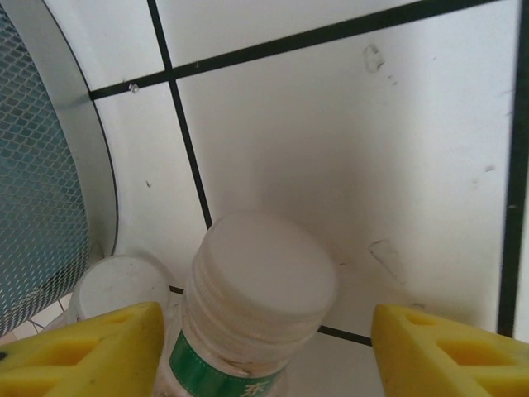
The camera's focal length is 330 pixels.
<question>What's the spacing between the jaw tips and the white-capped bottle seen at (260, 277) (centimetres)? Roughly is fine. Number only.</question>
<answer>2</answer>
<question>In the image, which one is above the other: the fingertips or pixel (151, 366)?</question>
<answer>the fingertips</answer>
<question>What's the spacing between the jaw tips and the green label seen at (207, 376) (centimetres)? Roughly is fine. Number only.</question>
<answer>2</answer>
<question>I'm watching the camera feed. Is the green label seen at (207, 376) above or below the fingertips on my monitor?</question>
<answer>below</answer>
